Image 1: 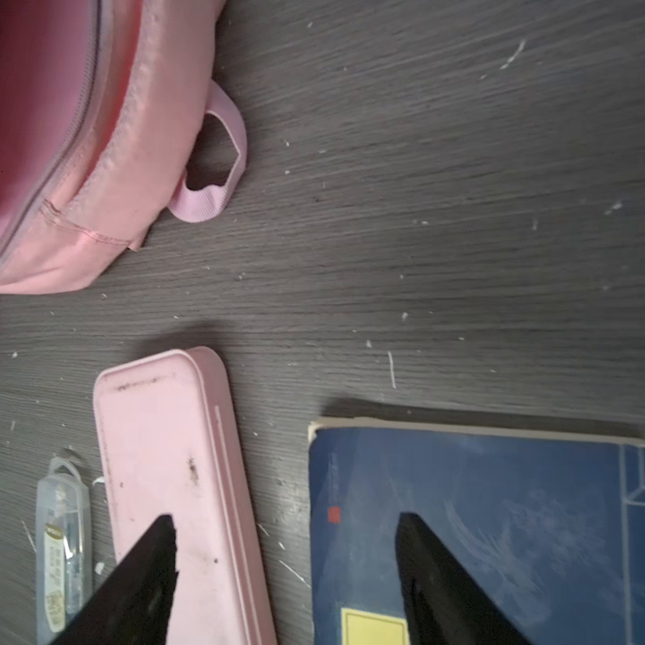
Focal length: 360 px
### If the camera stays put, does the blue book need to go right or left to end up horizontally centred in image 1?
left

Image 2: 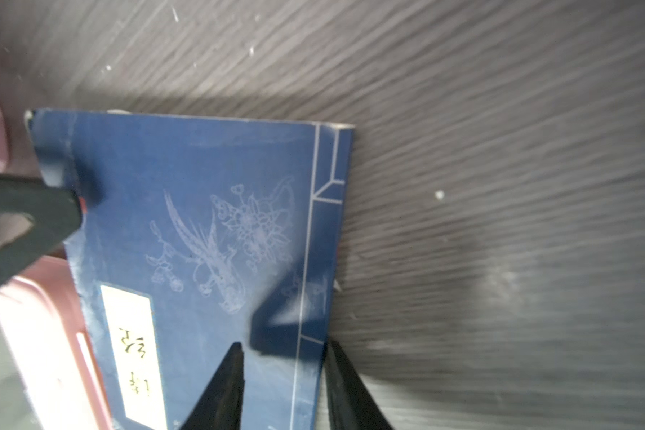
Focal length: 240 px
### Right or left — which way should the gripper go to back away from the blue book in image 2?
right

